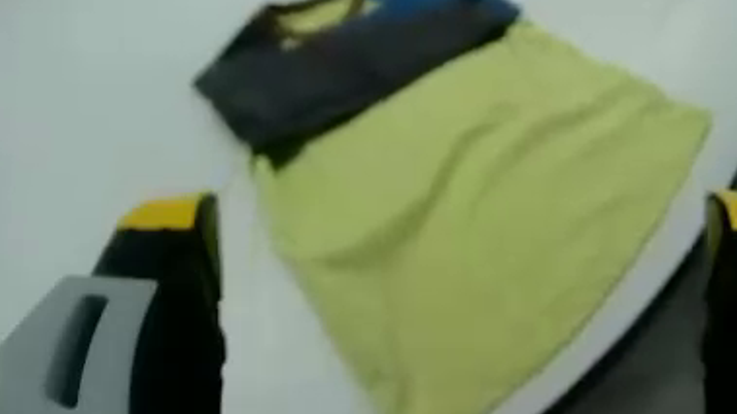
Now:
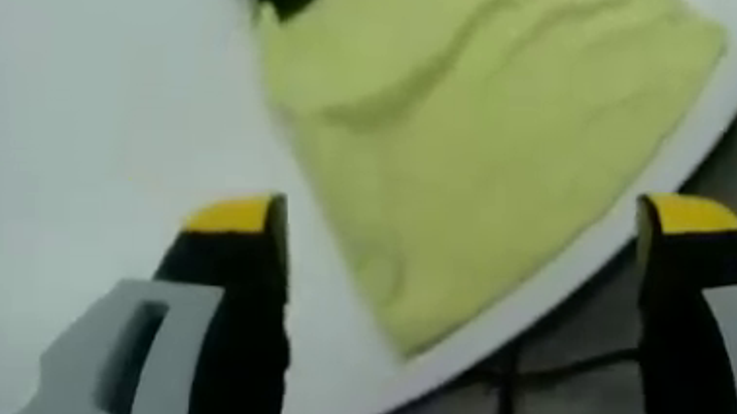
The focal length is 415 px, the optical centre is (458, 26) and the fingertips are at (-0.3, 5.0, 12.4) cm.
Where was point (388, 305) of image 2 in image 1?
out of view
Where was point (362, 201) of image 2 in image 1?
[368, 333]
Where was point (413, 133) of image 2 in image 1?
[410, 266]
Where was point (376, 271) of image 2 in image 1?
[385, 389]
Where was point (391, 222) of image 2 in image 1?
[396, 348]
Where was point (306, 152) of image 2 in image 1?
[312, 295]
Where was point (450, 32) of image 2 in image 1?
[435, 164]
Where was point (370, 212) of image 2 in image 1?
[376, 342]
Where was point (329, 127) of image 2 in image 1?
[332, 272]
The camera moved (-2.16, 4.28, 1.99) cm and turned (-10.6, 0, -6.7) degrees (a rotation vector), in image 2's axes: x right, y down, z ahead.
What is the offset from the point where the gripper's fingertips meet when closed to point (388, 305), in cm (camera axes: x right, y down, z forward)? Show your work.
In image 1: out of view, so can't triangulate
Depth ≈ 16.6 cm
Right of the camera ≈ -3.4 cm
Down from the camera ≈ 13.6 cm
From the fingertips = (right, down, depth) − fingertips = (-3.4, 13.6, 16.6) − (-0.3, 5.0, 12.4) = (-3.1, 8.6, 4.2) cm
Between the fingers? no
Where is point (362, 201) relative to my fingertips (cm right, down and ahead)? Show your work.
In image 1: (368, 333)
Lens distortion: too large to triangulate
Depth ≈ 19.9 cm
Right of the camera ≈ -5.0 cm
Down from the camera ≈ 9.1 cm
From the fingertips = (right, down, depth) − fingertips = (-5.0, 9.1, 19.9) − (-0.3, 5.0, 12.4) = (-4.7, 4.1, 7.5) cm
Between the fingers? no
